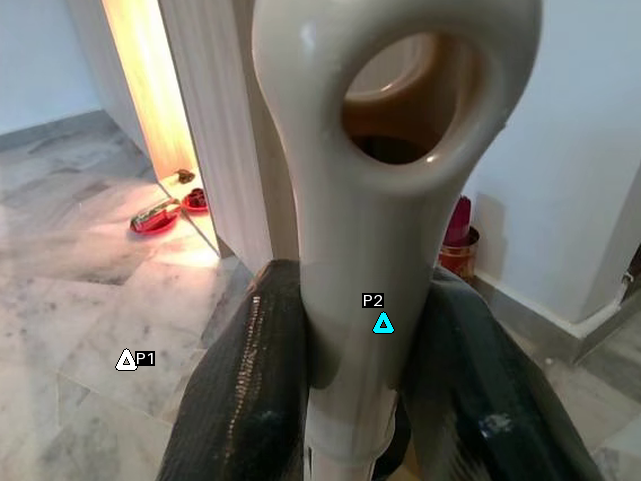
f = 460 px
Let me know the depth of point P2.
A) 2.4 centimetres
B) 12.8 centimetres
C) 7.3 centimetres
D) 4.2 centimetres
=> C) 7.3 centimetres
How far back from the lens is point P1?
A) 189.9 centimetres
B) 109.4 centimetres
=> B) 109.4 centimetres
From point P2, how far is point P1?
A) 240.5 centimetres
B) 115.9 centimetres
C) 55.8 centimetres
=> B) 115.9 centimetres
